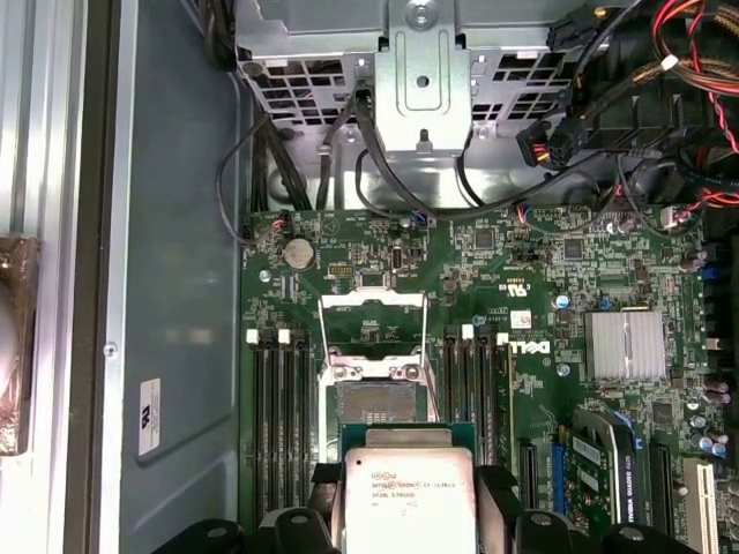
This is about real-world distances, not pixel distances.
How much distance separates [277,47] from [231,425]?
8.85 inches

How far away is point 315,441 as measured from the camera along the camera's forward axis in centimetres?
29.6

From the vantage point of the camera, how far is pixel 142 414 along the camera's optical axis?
0.619 feet

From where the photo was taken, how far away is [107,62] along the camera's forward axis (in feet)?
0.543

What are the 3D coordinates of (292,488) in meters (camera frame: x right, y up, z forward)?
(-0.050, -0.133, 0.294)

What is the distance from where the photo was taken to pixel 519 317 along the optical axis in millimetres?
297

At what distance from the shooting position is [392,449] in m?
0.148

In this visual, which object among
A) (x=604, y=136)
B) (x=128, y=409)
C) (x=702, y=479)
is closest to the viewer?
(x=128, y=409)

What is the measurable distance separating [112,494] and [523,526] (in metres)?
0.133

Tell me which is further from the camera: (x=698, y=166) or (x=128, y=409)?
(x=698, y=166)

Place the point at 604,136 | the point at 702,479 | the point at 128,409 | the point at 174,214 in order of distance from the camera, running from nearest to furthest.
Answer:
the point at 128,409
the point at 174,214
the point at 604,136
the point at 702,479

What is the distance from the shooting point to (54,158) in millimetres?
343

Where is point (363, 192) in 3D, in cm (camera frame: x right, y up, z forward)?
(-0.5, 6.4, 32.1)

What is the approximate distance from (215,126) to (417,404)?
211 millimetres

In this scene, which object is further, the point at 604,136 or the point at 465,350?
the point at 465,350

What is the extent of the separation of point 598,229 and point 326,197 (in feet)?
0.608

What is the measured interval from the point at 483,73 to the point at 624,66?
0.070 metres

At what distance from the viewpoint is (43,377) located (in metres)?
0.331

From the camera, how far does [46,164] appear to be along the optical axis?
13.50 inches

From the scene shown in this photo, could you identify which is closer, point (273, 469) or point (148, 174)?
point (148, 174)

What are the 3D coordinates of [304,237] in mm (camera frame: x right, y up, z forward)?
(-44, 31, 308)

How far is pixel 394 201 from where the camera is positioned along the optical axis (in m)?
0.318

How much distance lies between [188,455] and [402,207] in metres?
0.200
